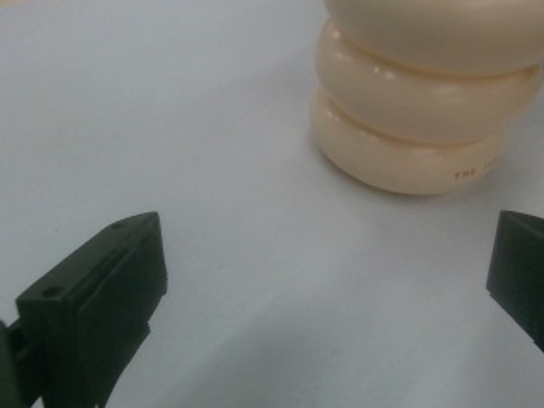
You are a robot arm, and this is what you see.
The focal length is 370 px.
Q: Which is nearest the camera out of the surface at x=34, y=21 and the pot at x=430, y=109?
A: the pot at x=430, y=109
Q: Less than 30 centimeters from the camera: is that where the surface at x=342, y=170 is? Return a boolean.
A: true
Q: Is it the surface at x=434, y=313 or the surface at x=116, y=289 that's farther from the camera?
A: the surface at x=434, y=313
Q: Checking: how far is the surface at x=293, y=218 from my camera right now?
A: 17.5 centimeters
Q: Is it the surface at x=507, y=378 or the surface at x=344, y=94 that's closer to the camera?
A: the surface at x=507, y=378
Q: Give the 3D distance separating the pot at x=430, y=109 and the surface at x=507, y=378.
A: 10.3 centimeters
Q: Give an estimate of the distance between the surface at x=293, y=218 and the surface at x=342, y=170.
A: 4.2 centimeters
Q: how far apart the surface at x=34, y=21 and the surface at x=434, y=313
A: 35.3 centimeters
